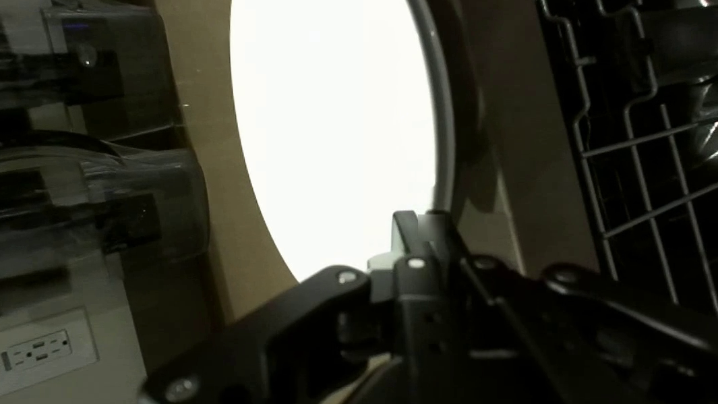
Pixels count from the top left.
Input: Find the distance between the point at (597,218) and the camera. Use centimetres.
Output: 34.1 cm
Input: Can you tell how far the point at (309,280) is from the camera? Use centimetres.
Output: 12.0 cm
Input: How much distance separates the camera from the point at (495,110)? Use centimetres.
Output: 18.2 cm
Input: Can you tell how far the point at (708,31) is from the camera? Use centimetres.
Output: 35.6 cm
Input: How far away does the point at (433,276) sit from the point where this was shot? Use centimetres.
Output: 12.6 cm
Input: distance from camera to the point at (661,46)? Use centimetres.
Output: 34.7 cm
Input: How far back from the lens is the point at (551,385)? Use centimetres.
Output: 8.3 cm
